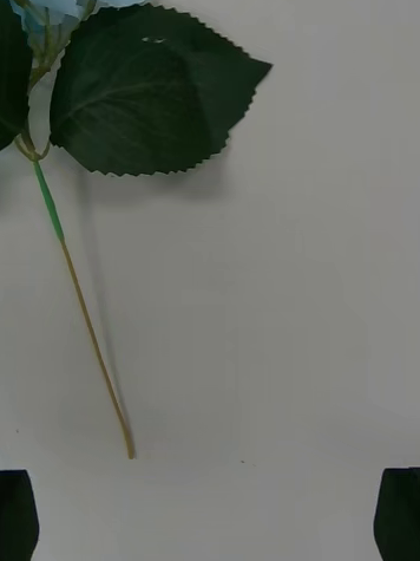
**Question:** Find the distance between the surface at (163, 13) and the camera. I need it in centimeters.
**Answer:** approx. 21.5 centimeters

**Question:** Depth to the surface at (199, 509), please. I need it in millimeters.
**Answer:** approx. 309 millimeters

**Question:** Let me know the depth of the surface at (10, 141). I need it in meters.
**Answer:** approx. 0.223 meters

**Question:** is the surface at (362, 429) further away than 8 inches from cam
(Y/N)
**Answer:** Y

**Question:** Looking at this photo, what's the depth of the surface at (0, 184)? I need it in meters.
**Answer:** approx. 0.277 meters

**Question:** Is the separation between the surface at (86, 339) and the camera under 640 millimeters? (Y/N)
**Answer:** Y

